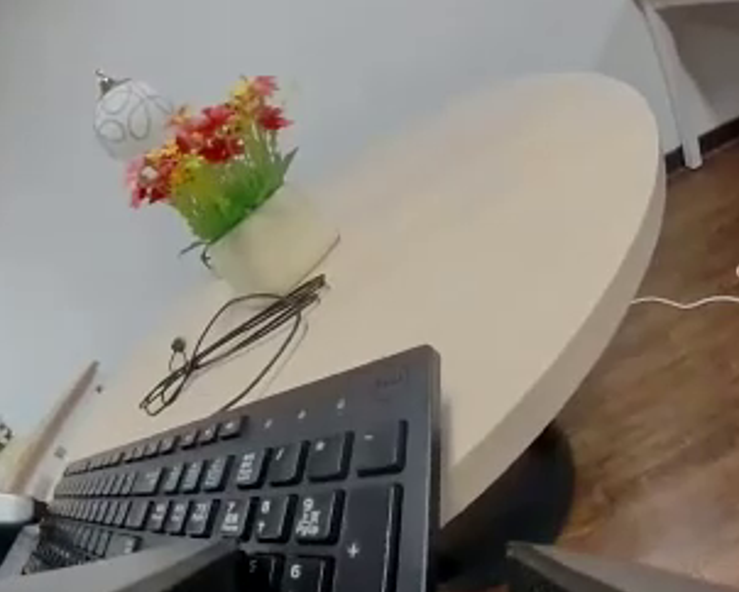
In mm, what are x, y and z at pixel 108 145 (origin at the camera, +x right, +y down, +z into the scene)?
(-402, -247, 503)

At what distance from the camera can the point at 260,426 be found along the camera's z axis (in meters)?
0.14

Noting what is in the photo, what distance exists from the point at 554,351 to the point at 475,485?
0.06m

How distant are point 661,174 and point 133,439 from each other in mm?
485

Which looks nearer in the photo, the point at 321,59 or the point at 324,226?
the point at 324,226

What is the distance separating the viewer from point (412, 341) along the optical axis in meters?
0.18

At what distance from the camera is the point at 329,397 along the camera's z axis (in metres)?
0.13

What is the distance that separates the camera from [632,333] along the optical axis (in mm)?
900

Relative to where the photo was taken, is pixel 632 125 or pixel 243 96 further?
pixel 243 96

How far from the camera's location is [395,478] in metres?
0.10

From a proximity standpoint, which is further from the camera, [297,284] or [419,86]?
[419,86]

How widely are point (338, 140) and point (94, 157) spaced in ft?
3.07

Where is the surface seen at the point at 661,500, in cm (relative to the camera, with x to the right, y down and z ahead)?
(60.1, 39.3, 55.7)

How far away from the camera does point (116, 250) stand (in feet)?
4.62

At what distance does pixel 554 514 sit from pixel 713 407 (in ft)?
1.45

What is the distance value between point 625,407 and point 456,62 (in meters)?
1.18

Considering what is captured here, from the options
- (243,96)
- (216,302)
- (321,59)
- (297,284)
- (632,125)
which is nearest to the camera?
(632,125)

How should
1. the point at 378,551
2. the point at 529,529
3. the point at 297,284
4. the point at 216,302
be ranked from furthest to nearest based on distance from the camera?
the point at 529,529, the point at 216,302, the point at 297,284, the point at 378,551

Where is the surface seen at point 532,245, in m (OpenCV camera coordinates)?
(0.082, -0.027, 0.180)

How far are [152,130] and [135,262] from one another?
115.1 cm

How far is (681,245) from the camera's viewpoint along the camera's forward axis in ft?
3.36

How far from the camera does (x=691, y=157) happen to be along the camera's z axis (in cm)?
126.7

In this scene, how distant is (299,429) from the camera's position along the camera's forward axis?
12.5 centimetres
